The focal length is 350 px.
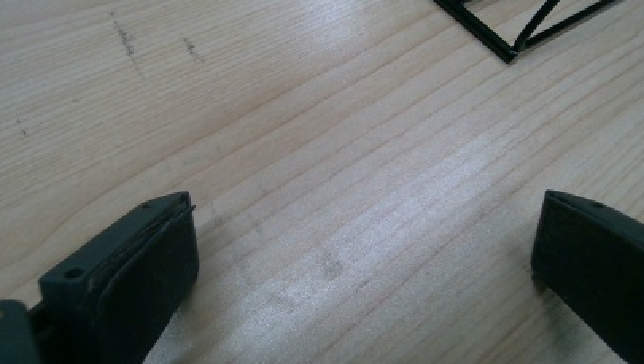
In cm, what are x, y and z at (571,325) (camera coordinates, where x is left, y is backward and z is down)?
(-6.5, -8.8, 3.7)

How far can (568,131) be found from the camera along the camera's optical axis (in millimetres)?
116

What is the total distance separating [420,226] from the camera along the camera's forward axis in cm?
10.3

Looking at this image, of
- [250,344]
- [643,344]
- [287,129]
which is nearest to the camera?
[643,344]

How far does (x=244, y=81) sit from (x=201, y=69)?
0.018 meters

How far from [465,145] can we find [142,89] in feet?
0.388

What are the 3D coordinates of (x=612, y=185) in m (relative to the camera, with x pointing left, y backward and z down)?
(-0.092, -0.107, 0.001)

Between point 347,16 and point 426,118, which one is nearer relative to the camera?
point 426,118

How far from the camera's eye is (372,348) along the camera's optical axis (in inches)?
3.52

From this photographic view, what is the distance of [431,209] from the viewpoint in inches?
4.16

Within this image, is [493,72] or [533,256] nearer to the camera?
[533,256]

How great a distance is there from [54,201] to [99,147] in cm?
2.2

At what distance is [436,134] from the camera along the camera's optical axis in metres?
0.117

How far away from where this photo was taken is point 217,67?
134 mm

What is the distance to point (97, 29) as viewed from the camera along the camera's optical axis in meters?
0.144

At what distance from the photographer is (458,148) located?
115 millimetres

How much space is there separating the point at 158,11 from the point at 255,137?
8.0cm

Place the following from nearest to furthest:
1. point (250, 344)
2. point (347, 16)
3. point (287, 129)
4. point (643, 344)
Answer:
point (643, 344), point (250, 344), point (287, 129), point (347, 16)

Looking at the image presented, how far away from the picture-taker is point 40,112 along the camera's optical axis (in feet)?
0.415

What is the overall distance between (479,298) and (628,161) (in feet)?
0.233

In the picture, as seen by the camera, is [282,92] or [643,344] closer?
[643,344]

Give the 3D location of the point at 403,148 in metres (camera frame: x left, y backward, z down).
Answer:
(-0.027, -0.115, -0.011)

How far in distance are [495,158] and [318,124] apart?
0.060m
